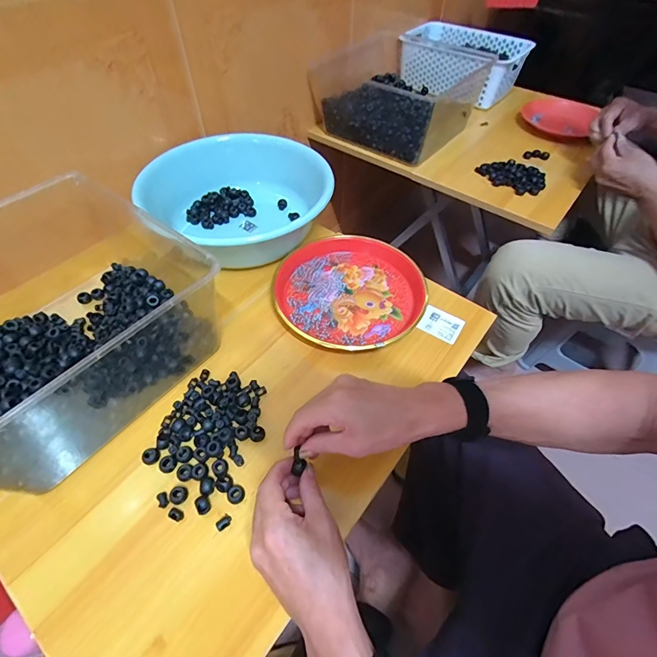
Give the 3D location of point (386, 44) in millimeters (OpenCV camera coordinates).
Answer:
(139, -679, 887)

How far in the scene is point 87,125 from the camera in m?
0.524

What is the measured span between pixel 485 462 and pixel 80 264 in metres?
0.687

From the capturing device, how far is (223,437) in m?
0.406

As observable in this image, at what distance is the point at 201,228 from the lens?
2.108 feet

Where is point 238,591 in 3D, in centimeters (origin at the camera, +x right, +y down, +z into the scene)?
(-8.4, 24.6, 34.6)

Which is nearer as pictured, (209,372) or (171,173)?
(209,372)

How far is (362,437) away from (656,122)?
0.876 meters

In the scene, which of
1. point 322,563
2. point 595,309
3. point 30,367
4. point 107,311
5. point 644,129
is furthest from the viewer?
point 644,129

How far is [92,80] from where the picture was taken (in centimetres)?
50.6

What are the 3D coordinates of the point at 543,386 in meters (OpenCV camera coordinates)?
(0.205, 0.055, 0.353)

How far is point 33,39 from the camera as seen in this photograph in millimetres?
443

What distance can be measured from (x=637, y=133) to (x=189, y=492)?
3.289 feet

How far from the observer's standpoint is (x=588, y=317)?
71.0cm

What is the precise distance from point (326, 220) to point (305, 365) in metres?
0.802

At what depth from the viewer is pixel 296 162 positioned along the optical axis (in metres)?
0.638

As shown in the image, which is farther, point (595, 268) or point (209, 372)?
point (595, 268)

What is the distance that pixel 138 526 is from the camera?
0.372m

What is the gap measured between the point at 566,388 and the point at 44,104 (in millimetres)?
697

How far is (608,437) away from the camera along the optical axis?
351mm

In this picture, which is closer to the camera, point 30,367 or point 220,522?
point 220,522

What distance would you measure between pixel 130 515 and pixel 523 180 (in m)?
0.839

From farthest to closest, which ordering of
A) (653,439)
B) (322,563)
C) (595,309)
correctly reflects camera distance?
(595,309), (653,439), (322,563)
